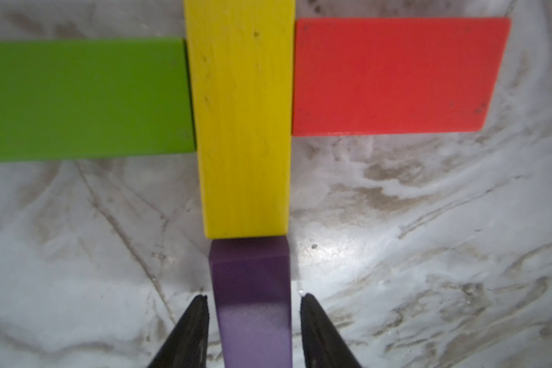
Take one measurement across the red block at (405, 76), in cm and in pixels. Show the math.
Real size: about 5.9 cm
Edges: (294, 77), (497, 76)
Size in the image = sqrt((497 - 294)^2 + (77 - 76)^2) = 203 px
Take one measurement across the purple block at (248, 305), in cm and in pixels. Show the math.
Real size: about 2.8 cm
Edges: (215, 307), (291, 304)
Size in the image = sqrt((291 - 215)^2 + (307 - 304)^2) = 76 px
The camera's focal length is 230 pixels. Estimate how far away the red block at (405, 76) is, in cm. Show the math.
Depth = focal length * real size / size in the image = 230 * 5.9 / 203 = 6.7 cm
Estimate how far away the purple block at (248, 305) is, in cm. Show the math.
Depth = focal length * real size / size in the image = 230 * 2.8 / 76 = 8.5 cm
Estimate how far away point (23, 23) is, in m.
0.069
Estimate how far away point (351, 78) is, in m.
0.065
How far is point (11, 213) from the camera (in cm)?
8.7
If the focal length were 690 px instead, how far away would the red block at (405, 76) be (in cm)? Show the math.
Depth = focal length * real size / size in the image = 690 * 5.9 / 203 = 20.1 cm
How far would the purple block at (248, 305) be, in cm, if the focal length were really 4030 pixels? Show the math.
Depth = focal length * real size / size in the image = 4030 * 2.8 / 76 = 148.5 cm
